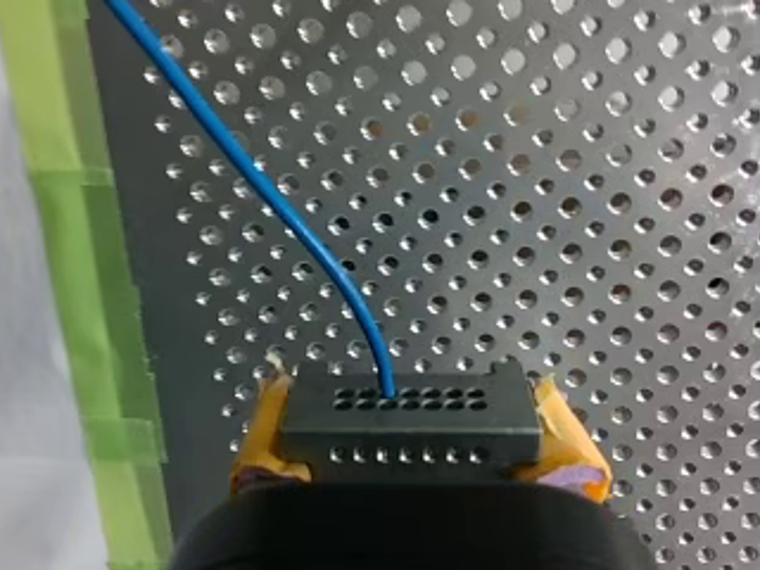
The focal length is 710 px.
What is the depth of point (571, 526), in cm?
7.8
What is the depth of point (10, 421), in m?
0.384
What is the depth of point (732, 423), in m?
0.331
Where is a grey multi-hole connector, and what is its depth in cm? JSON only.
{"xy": [452, 433], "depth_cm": 11.0}
